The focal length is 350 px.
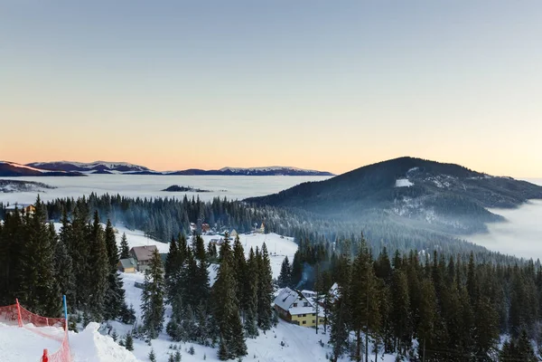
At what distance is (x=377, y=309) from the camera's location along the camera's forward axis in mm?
37125

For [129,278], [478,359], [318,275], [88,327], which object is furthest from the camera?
[318,275]

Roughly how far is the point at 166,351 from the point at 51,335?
1500 cm

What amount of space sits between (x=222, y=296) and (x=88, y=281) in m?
14.9

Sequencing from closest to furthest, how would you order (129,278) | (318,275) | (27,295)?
(27,295) → (129,278) → (318,275)

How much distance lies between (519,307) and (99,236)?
78708 millimetres

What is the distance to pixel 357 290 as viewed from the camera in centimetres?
3850

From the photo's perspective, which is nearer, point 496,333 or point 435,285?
point 496,333

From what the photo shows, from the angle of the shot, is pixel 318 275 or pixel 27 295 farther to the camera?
pixel 318 275

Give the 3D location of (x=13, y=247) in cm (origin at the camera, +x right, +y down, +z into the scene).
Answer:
(-2508, 646, 3375)

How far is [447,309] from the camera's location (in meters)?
48.8

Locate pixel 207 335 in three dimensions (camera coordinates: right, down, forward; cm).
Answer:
(-764, 1847, 4162)

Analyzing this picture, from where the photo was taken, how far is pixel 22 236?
33.1 metres

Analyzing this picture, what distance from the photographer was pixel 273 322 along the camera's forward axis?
185 ft

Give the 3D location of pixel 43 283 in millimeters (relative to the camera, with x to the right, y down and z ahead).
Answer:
(-20151, 9094, 30781)

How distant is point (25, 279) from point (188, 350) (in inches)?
627

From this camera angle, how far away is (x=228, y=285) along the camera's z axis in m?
41.8

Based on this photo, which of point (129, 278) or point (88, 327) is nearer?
point (88, 327)

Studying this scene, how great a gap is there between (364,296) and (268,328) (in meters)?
20.7

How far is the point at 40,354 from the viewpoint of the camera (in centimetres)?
1526

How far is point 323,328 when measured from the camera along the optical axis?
60.4 meters

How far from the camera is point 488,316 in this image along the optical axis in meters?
44.6

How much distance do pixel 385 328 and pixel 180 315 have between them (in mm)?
27967
